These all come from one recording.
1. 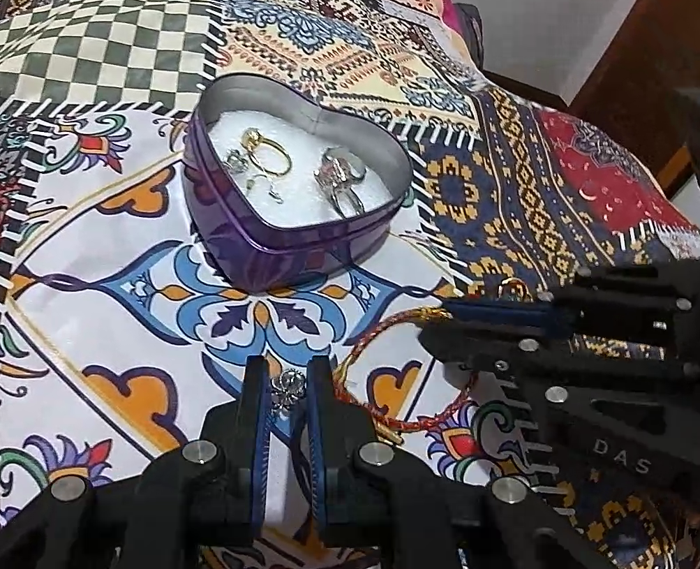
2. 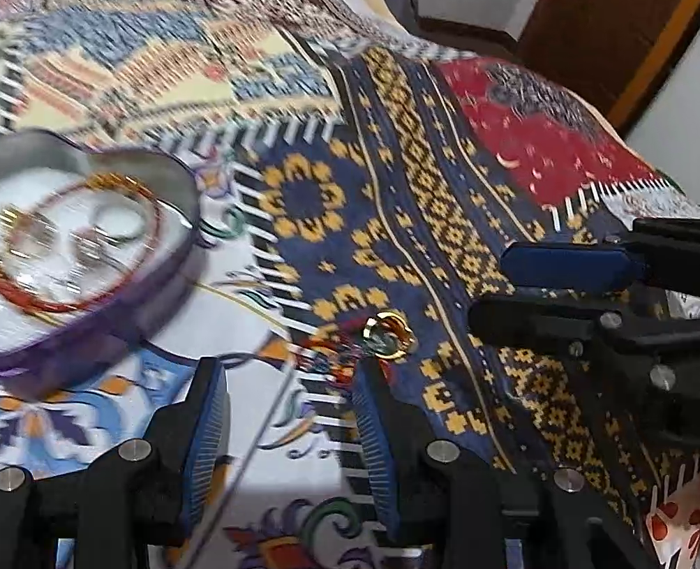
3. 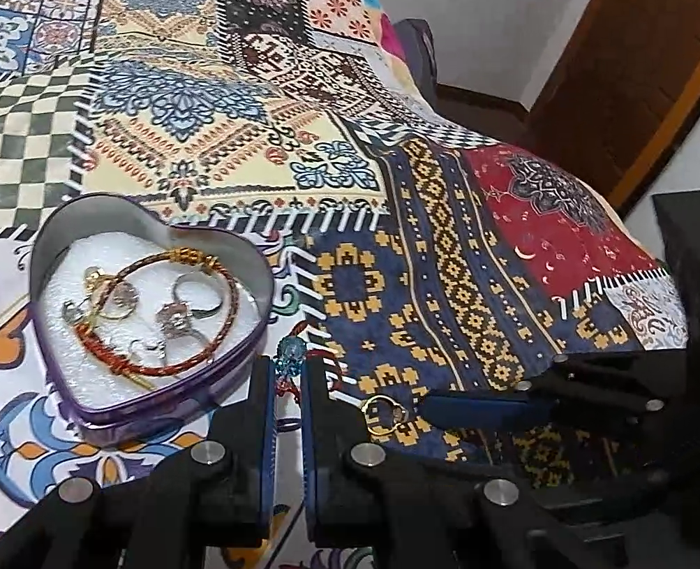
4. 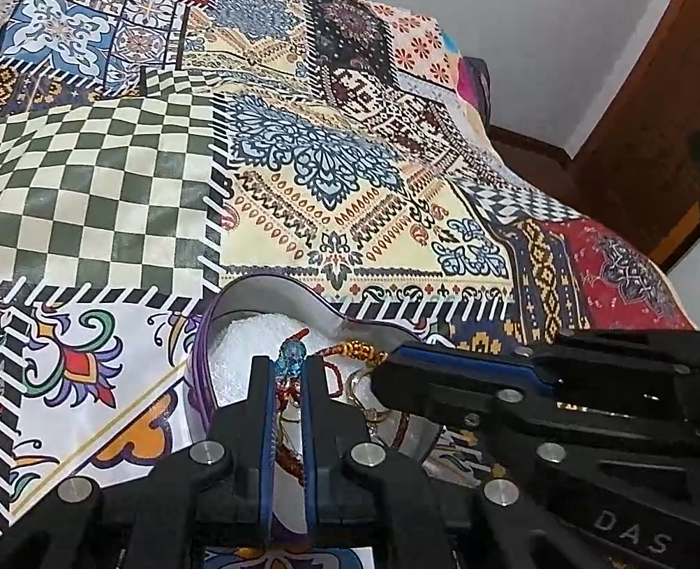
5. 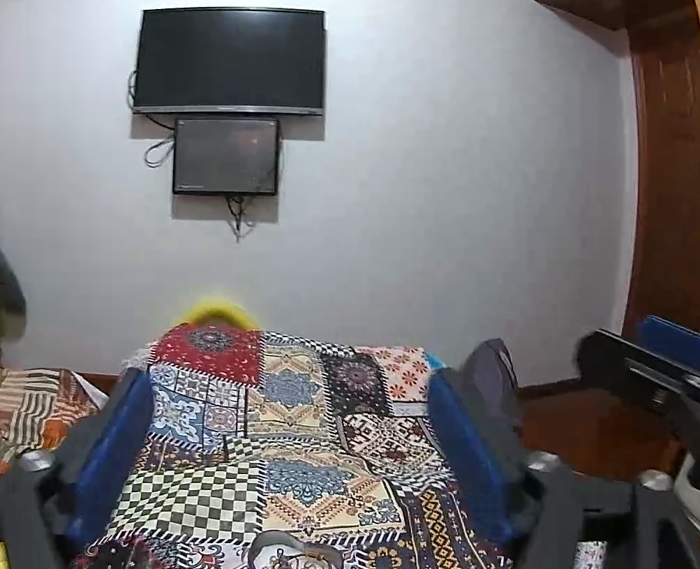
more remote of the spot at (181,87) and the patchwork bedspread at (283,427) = the spot at (181,87)
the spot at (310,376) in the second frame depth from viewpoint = 15.0 cm
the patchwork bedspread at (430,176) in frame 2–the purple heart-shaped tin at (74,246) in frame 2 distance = 18.2 cm
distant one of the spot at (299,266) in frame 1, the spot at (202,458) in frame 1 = the spot at (299,266) in frame 1
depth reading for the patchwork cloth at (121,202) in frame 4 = 17.4 cm
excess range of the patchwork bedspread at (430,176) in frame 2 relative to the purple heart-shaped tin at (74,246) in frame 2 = 10.9 cm
